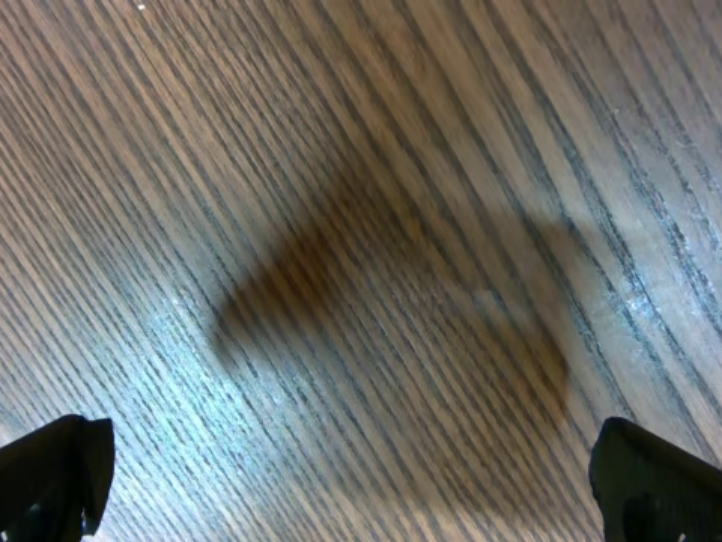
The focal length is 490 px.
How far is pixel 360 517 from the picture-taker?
4.98 inches

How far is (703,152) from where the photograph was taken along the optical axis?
3.91 inches

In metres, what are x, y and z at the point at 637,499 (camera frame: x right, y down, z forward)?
(0.046, 0.038, 0.083)

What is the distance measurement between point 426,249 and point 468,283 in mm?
12

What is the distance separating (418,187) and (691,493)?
69 millimetres

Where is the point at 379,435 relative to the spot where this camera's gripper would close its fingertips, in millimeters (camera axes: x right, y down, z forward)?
(11, 6, 25)

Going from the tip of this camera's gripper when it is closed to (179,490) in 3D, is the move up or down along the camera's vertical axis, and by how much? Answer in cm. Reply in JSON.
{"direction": "down", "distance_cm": 2.6}

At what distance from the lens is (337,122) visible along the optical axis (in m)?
0.10

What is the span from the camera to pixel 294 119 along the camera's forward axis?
0.346ft

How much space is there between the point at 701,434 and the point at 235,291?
0.11 meters

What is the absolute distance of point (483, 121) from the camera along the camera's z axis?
0.334 ft

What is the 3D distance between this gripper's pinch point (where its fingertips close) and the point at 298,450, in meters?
0.03

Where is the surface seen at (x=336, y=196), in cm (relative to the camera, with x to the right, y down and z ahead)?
(-0.6, -1.6, 10.8)

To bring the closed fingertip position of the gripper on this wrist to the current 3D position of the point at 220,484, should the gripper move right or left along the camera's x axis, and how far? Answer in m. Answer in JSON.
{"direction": "left", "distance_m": 0.031}

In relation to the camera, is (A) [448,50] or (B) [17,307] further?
(B) [17,307]

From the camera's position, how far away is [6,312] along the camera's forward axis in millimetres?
124

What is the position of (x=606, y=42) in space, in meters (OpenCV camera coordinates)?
(0.047, -0.044, 0.096)

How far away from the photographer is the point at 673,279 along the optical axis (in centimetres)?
10.5

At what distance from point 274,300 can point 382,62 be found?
0.06 metres

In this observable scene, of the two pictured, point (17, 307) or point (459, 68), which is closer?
point (459, 68)

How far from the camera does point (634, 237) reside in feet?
0.34

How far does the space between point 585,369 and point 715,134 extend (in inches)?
2.10

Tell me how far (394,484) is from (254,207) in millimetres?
77

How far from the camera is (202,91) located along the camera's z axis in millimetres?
106
